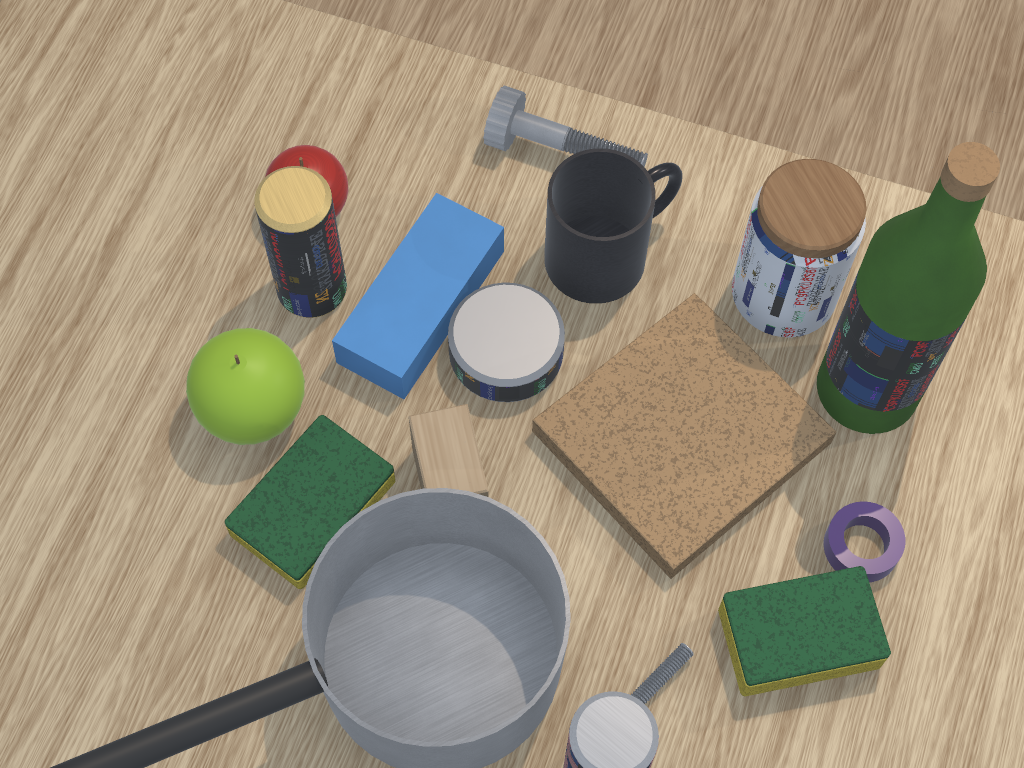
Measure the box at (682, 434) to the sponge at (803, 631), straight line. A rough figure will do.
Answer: around 0.17m
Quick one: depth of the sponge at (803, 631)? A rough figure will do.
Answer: around 1.11m
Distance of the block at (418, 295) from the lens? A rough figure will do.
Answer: around 1.21m
